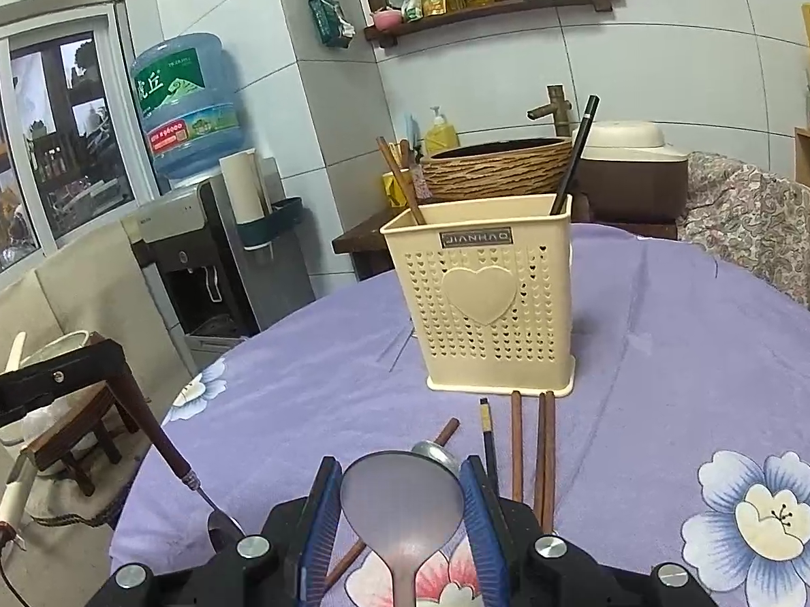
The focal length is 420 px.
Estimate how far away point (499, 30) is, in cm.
89.8
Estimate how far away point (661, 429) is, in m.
0.271
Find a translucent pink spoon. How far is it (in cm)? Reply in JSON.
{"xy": [404, 509], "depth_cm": 11.9}
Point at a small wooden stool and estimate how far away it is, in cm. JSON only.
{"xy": [71, 429], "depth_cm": 47.2}
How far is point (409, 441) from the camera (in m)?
0.334
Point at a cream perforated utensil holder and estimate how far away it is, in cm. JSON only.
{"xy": [489, 304], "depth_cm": 31.1}
